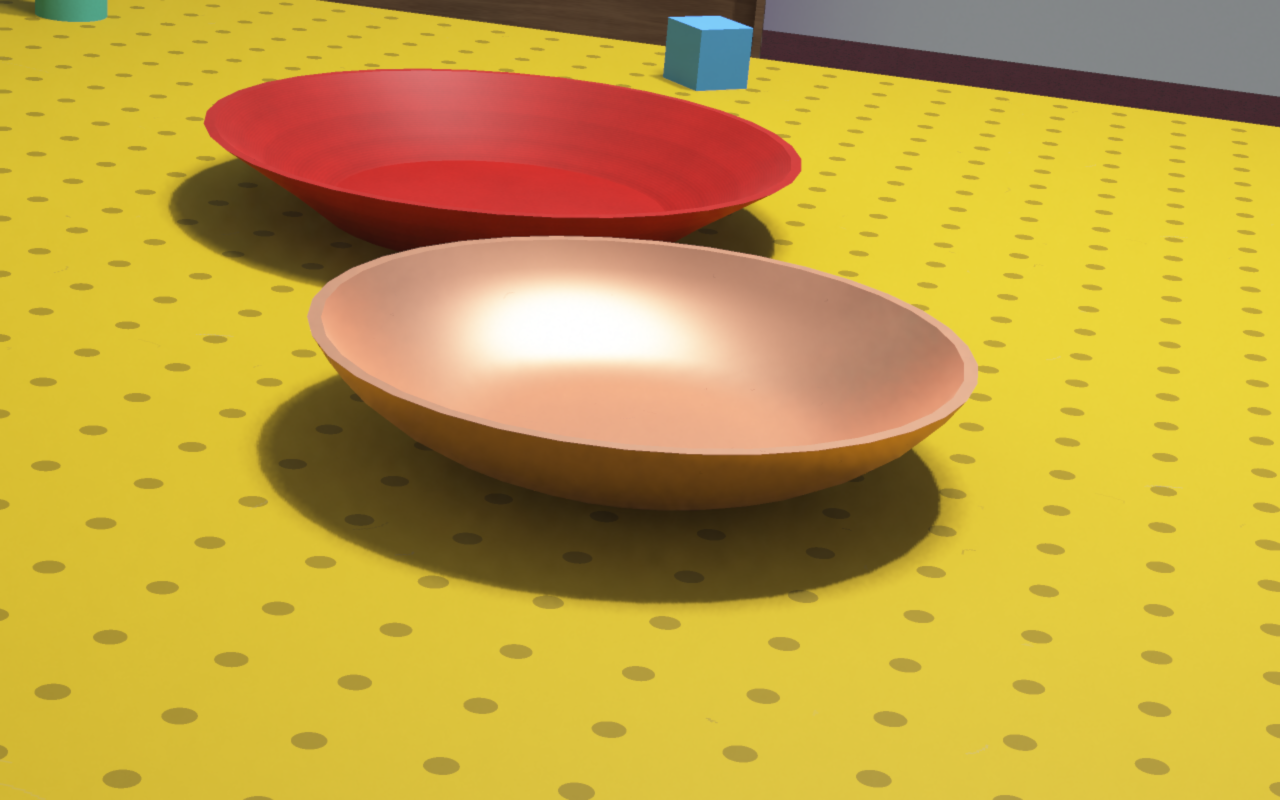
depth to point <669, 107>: 756mm
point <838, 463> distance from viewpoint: 469mm
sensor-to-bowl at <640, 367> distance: 568mm
